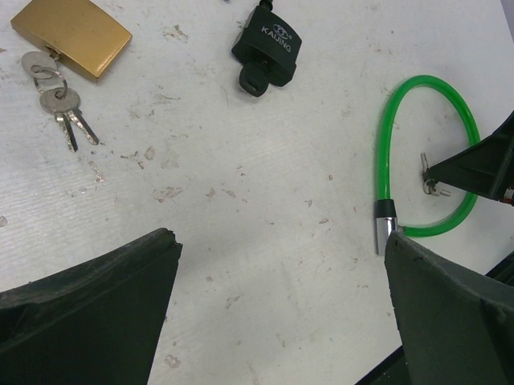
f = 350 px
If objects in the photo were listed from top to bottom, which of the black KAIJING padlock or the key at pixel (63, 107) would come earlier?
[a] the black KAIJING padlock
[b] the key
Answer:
[a]
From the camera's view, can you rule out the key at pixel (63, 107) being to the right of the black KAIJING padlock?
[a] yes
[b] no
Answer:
[a]
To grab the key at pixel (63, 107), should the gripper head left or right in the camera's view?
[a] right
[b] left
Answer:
[b]
